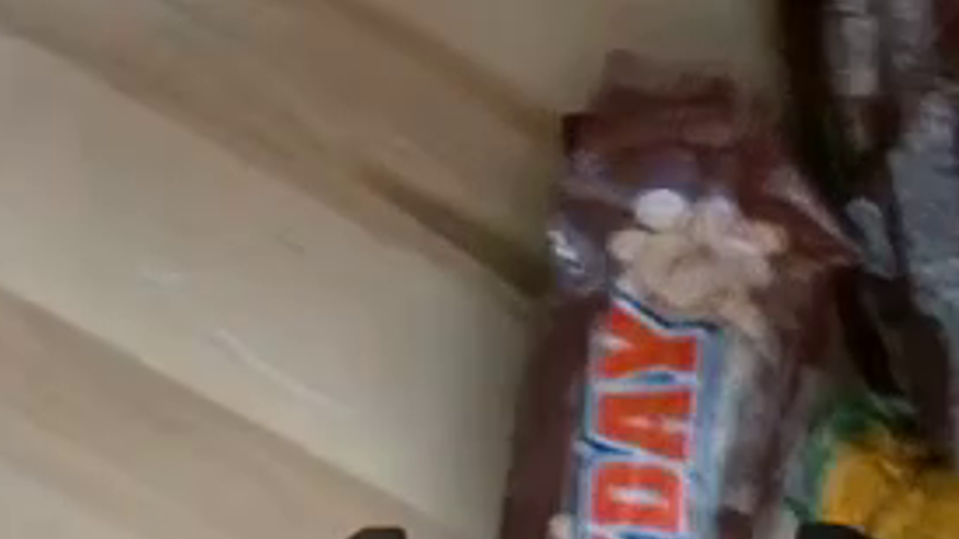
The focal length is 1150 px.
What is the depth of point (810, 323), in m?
0.133
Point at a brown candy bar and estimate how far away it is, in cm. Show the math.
Location: (694, 239)
Opposite edges: (524, 390), (785, 443)
Size in pixels = sqrt((785 - 524)**2 + (443 - 390)**2) = 266 px
True size ~ 3.2 cm
Distance from the camera = focal length * true size / size in pixels = 1150 * 3.2 / 266 = 13.8 cm
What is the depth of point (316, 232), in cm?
15.0
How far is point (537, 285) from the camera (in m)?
0.152
